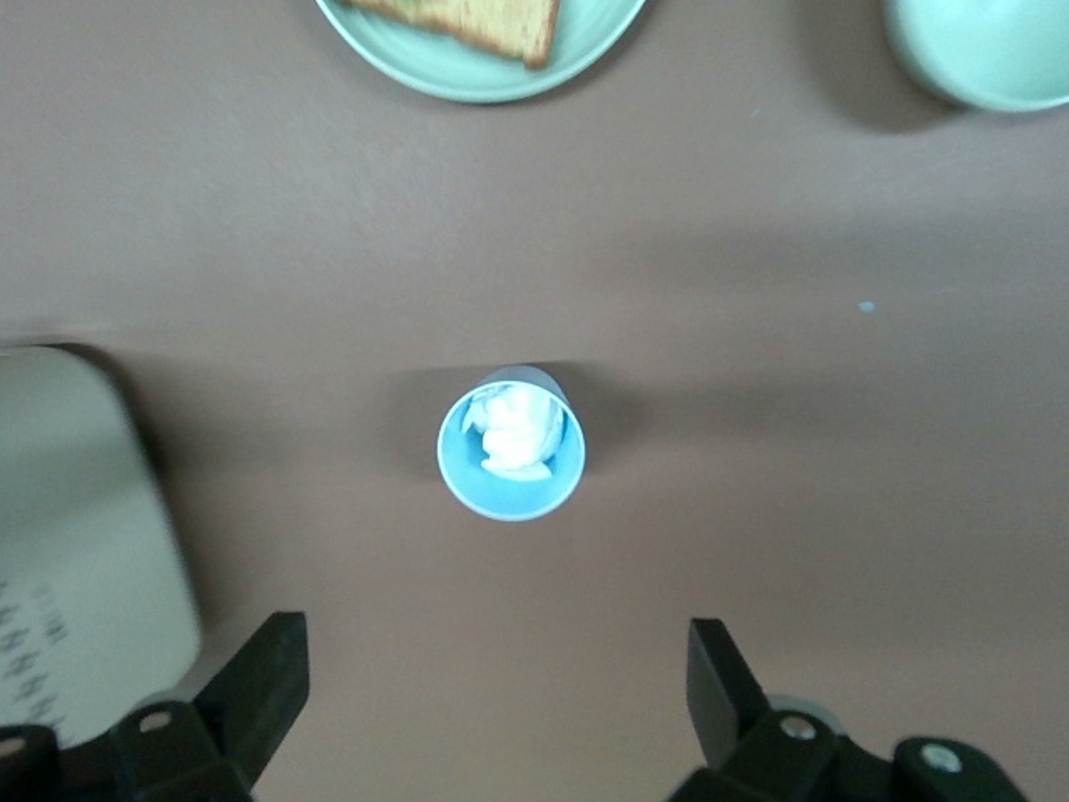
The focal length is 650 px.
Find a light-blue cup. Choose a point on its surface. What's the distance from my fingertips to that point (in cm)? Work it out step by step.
Where the fingertips would meet: at (499, 653), depth ≈ 16.4 cm
Light-blue cup: at (503, 500), depth ≈ 36.3 cm
Forward = object depth − fingertip depth = 36.3 − 16.4 = 19.9 cm
Right of the fingertips ≈ -1.0 cm
Down from the fingertips ≈ -1.1 cm
Total distance = √(forward² + right² + down²) = √(19.9² + (-1.0)² + (-1.1)²) = 20.0 cm
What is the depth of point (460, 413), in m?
0.367
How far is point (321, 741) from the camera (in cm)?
49.6
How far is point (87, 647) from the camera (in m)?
0.349
